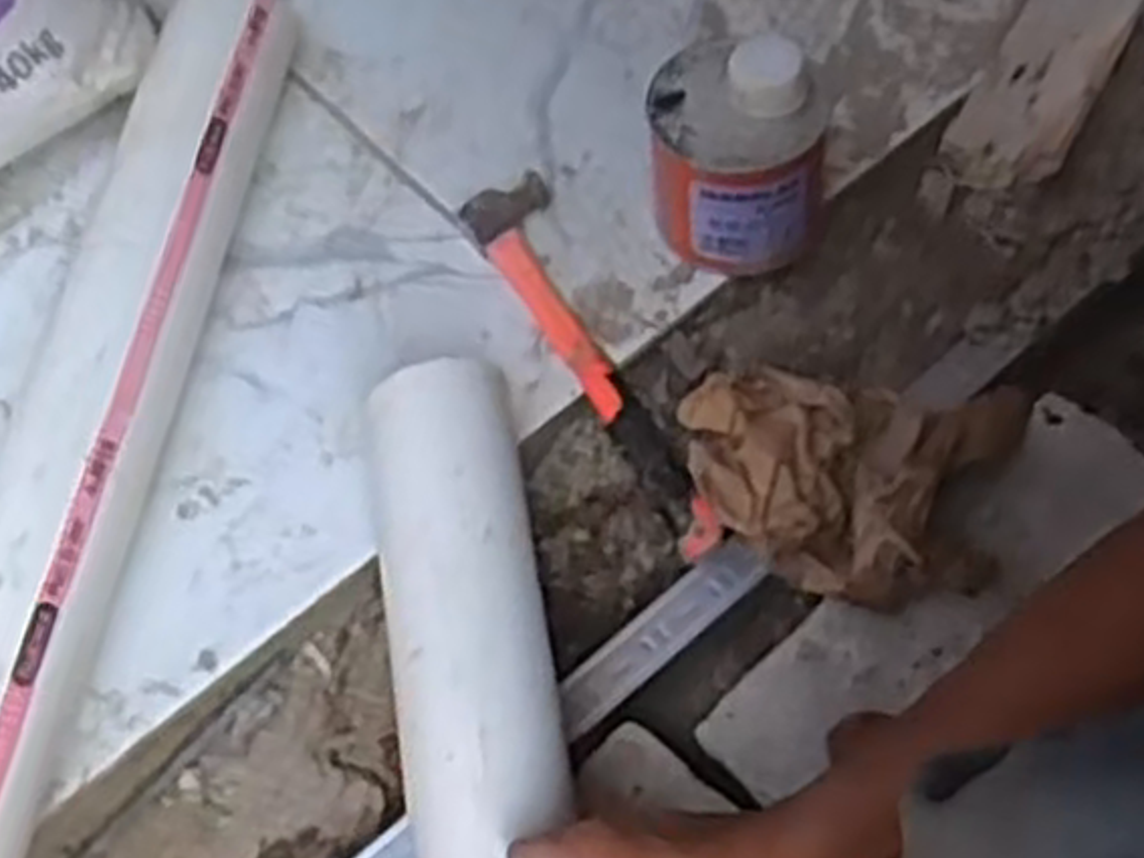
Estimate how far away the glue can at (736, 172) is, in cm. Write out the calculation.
Endpoints: (736, 40), (736, 280)
True span ≈ 13.3 cm
Span in the image = 280 − 40 = 240 px
Focal length ≈ 1460 px
Depth = focal length × true span / span in the image = 1460 × 13.3 / 240 = 80.9 cm
